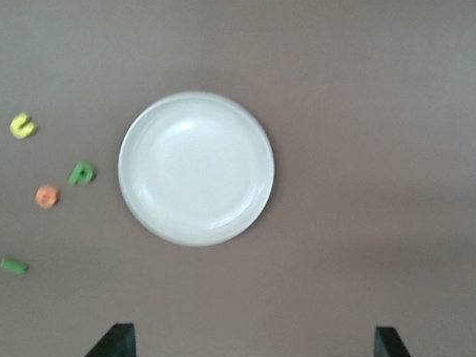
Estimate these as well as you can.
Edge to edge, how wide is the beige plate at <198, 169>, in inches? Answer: 7.9 inches
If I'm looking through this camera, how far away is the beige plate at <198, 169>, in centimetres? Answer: 54.7 centimetres
